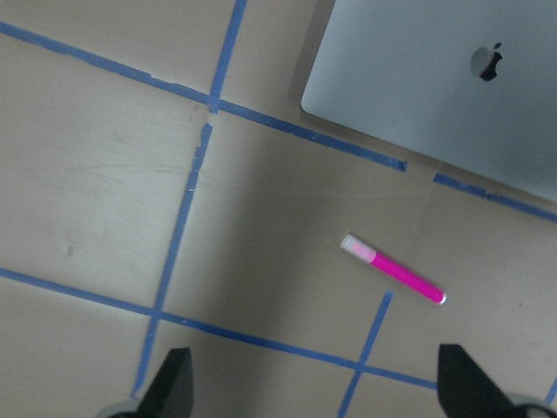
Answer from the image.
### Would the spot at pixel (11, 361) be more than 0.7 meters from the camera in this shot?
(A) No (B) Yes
(A)

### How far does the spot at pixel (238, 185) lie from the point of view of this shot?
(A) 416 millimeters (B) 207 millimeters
(A)

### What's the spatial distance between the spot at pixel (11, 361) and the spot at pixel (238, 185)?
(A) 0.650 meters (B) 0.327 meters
(B)

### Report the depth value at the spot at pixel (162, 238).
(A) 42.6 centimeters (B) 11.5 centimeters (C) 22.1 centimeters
(A)

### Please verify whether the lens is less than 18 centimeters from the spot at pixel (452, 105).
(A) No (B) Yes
(A)

